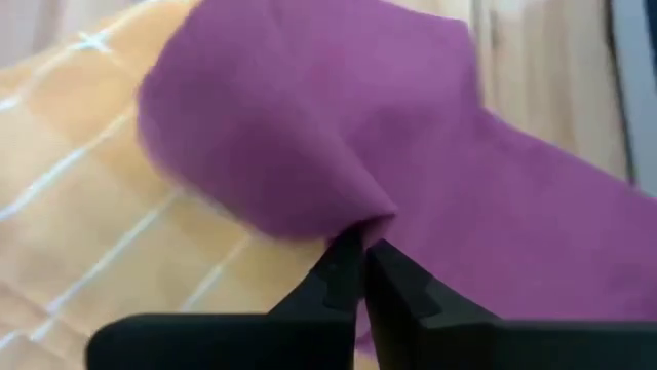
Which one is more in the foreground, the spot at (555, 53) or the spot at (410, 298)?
The spot at (410, 298)
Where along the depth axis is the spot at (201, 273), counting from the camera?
Approximately 14.4 cm
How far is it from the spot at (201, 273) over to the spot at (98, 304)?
Approximately 4.1 cm
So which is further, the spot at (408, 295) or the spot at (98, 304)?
The spot at (98, 304)
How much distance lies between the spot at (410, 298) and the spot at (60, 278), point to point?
Approximately 14.0 cm
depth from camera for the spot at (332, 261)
Approximately 8.0 cm
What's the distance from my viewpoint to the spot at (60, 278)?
Approximately 13.0 cm
